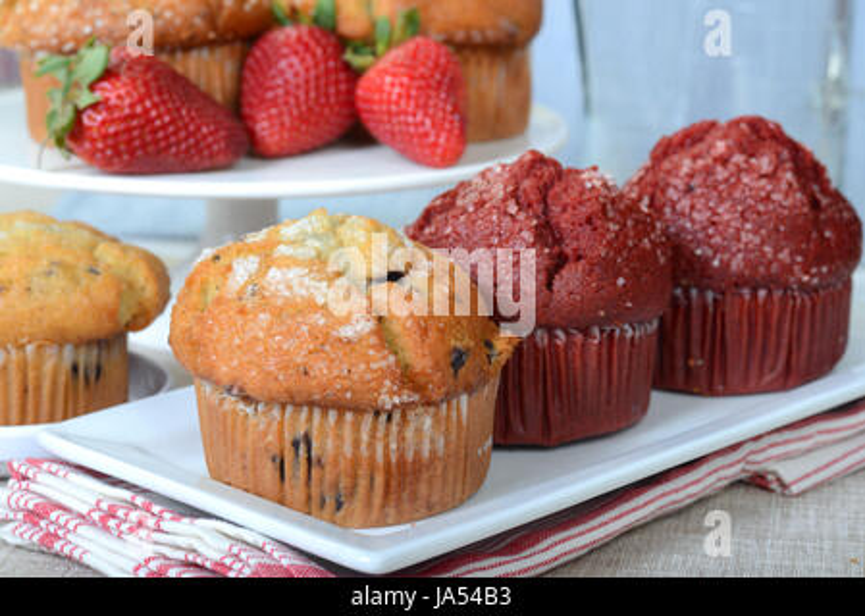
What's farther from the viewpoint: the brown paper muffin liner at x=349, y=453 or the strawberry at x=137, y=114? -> the strawberry
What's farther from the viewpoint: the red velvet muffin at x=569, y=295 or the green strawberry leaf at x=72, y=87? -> the green strawberry leaf
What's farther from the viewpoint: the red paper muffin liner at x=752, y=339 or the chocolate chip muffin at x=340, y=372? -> the red paper muffin liner
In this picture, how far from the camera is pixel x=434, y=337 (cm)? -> 44.7 cm
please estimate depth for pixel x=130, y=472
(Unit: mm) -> 468 mm
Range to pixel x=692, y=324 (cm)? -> 52.8 cm
